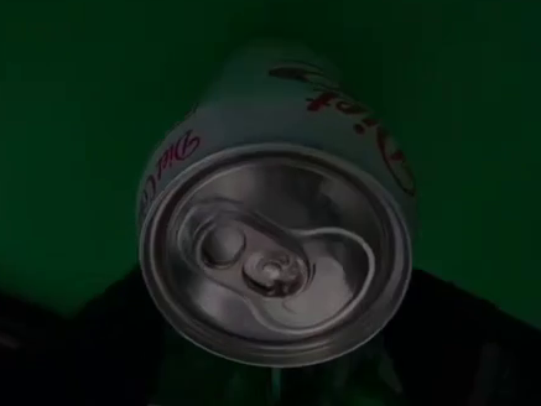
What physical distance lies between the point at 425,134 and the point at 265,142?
0.148m

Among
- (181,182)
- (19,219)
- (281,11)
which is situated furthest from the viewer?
(19,219)

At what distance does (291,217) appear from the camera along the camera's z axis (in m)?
0.076

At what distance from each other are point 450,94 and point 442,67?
1.3 centimetres

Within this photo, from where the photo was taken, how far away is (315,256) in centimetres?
7.8

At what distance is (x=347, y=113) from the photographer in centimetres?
8.1

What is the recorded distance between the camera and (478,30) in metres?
0.177

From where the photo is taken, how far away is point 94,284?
9.51 inches

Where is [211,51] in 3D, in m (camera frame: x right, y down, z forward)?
(-0.027, -0.068, 0.180)

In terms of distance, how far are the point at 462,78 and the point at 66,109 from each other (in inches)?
7.34

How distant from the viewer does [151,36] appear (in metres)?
0.177

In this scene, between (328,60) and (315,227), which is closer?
(315,227)

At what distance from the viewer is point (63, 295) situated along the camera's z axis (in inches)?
9.69

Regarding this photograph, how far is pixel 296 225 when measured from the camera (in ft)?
0.251

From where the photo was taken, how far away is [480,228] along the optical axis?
0.722 ft

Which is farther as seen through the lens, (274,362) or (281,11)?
(281,11)

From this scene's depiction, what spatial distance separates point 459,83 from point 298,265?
0.149 m

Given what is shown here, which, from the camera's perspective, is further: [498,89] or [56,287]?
[56,287]

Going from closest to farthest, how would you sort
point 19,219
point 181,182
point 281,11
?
point 181,182 < point 281,11 < point 19,219

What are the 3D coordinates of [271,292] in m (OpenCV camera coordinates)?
(0.000, 0.018, 0.080)

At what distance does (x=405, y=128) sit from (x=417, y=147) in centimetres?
1.2

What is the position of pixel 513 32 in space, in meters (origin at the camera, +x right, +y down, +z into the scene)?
(0.099, -0.070, 0.177)

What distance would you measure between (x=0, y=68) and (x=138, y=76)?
6.9 cm
